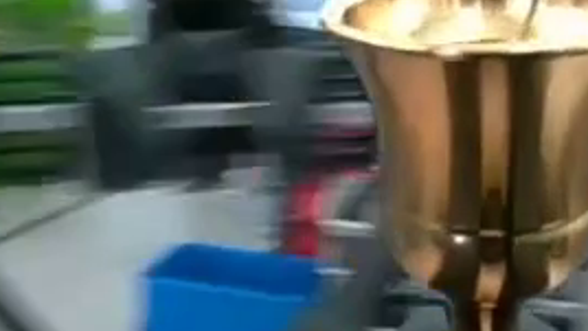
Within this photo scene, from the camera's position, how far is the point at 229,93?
12.69 inches

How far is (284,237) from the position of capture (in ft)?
9.260

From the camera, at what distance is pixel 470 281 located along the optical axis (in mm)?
76

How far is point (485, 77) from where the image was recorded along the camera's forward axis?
0.066 meters

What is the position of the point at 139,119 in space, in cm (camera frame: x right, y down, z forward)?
(-6.0, -1.8, 29.9)

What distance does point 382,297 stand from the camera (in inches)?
22.42

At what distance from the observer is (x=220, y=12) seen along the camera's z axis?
0.333 m

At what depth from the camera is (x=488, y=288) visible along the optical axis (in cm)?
7.6

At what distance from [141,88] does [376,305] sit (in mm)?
323

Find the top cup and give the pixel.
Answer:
[499, 80]

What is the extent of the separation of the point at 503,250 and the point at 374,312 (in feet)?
1.647

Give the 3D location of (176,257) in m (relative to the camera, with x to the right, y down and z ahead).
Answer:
(-0.403, 0.330, 2.583)

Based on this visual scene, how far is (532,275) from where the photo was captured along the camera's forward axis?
0.074 m
